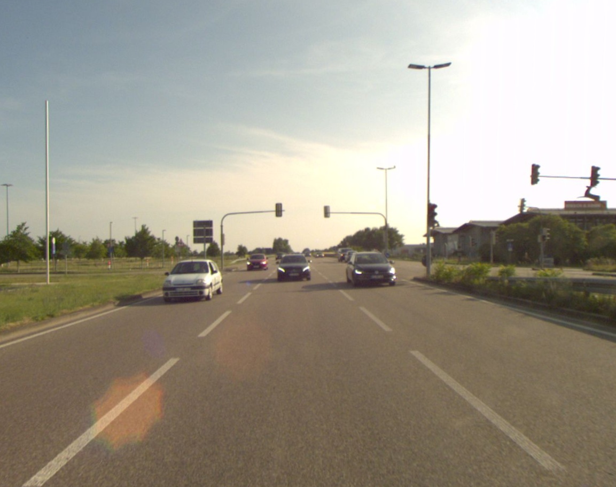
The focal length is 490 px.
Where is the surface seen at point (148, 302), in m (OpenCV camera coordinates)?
(-5.86, 2.14, 17.53)

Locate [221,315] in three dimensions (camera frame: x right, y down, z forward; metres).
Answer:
(-2.38, 1.95, 13.14)

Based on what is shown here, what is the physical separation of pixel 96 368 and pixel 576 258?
63161mm

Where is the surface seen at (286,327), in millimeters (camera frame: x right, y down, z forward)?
(-496, 1872, 10716)

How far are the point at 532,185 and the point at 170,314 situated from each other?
74.2 feet

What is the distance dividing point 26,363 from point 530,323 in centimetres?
966

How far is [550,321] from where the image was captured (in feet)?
34.5

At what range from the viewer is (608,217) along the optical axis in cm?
6946

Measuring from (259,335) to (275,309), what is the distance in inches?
170

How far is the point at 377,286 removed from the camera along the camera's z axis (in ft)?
70.1

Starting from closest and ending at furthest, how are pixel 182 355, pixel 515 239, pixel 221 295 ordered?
pixel 182 355
pixel 221 295
pixel 515 239

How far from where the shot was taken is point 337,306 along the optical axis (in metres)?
14.5

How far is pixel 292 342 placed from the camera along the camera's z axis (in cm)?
880

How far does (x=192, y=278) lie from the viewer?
16587mm

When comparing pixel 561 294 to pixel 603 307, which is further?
pixel 561 294

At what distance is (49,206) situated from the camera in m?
31.3

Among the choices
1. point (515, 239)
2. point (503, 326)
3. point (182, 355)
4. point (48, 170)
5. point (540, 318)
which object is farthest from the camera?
point (515, 239)

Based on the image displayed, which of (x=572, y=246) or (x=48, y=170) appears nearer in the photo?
(x=48, y=170)

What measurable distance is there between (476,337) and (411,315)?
9.84ft

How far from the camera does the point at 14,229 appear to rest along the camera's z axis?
6686cm

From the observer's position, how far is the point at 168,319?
1264 cm

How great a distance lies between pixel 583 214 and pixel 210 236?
170ft

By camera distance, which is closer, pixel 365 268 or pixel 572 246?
pixel 365 268
